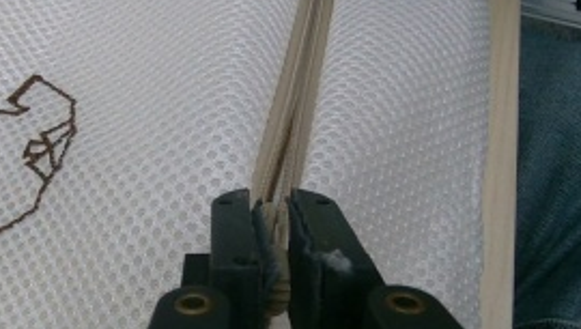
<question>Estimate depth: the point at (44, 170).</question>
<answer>146 millimetres</answer>
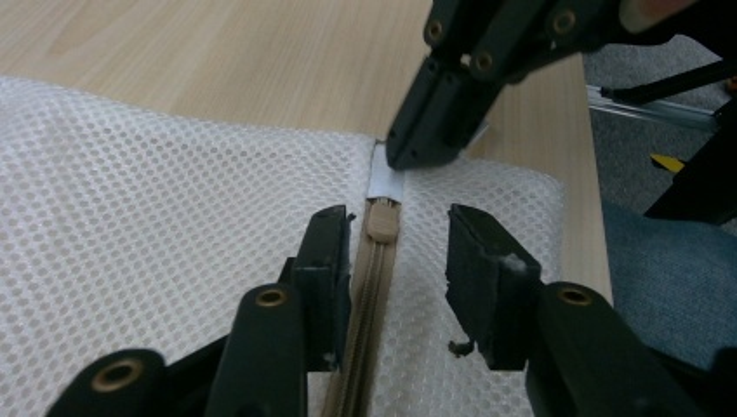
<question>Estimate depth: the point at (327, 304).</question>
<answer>70 millimetres</answer>
